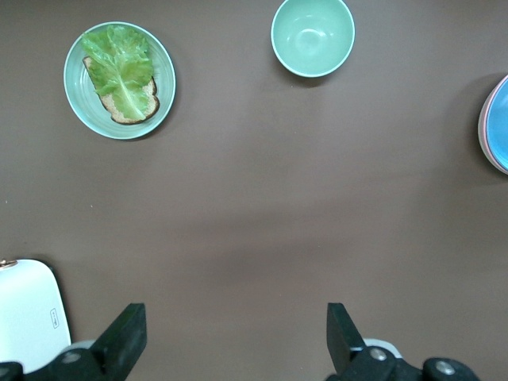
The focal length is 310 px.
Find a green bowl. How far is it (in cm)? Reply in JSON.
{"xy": [313, 36], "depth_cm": 53.1}
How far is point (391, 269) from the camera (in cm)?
59.7
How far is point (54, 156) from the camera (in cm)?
58.4
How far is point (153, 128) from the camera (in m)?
0.57
